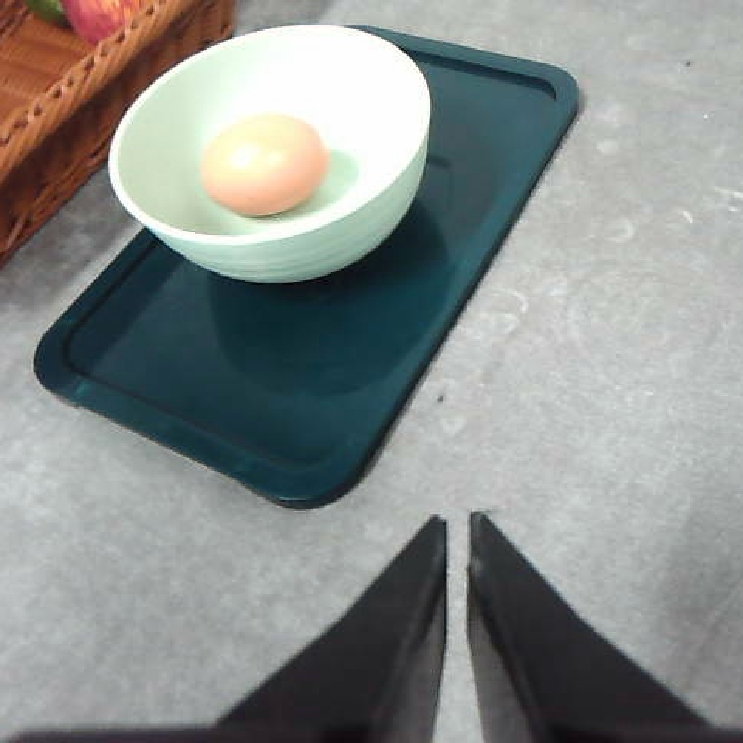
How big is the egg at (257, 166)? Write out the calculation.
Physical size ≈ 5.8 cm
Edge pixels: (203, 185), (325, 144)
Size in pixels = √((325 − 203)² + (185 − 144)²) = 129 px
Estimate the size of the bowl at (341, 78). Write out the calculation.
Physical size ≈ 12.7 cm
Edge pixels: (110, 154), (424, 154)
Size in pixels = 424 − 110 = 314 px
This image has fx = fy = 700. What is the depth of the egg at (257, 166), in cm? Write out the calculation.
Distance from the camera = focal length × physical size ÷ size in pixels = 700 × 5.8 ÷ 129 = 31.5 cm
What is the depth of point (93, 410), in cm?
29.0
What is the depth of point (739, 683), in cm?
22.3
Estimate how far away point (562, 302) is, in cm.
30.6
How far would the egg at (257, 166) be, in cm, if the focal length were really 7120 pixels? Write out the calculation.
Distance from the camera = focal length × physical size ÷ size in pixels = 7120 × 5.8 ÷ 129 = 320.1 cm
